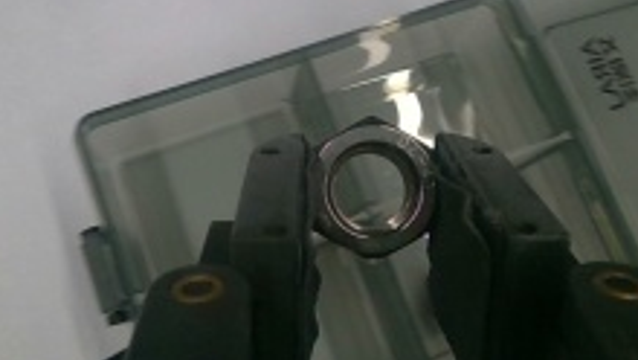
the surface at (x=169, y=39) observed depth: 21 centimeters
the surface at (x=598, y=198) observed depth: 19 centimeters
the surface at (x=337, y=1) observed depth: 23 centimeters
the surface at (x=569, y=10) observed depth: 21 centimeters
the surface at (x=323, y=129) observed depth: 21 centimeters
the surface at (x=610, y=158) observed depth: 21 centimeters
